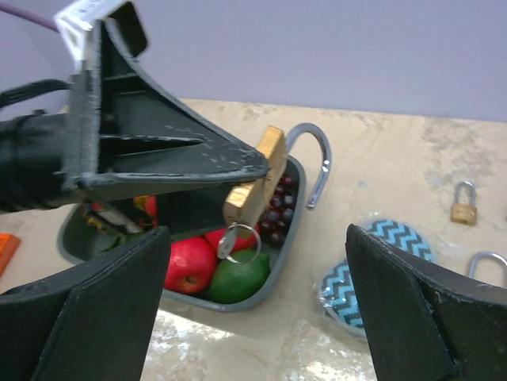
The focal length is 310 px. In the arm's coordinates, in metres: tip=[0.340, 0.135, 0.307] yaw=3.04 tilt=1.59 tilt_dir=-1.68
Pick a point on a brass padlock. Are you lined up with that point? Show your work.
Brass padlock: at (463, 213)
Going straight down, the gripper lands at: (303, 367)
Error right in the picture ~ 0.240 m
Error up in the picture ~ 0.176 m
Picture right, in the arm's axes = (cos(yaw), sin(yaw)) = (cos(3.04), sin(3.04)) = (-0.995, 0.101)
Picture up, in the arm's axes = (-sin(yaw), cos(yaw)) = (-0.101, -0.995)
Move = error right * picture right + error up * picture up = 0.240 * (-0.995, 0.101) + 0.176 * (-0.101, -0.995) = (-0.257, -0.151) m
Target = tip + move = (0.340, 0.135) + (-0.257, -0.151) = (0.083, -0.016) m
Length of the move = sqrt((-0.257)**2 + (-0.151)**2) = 0.298 m
Lined up (within 0.02 m)? 0.298 >= 0.02, so no
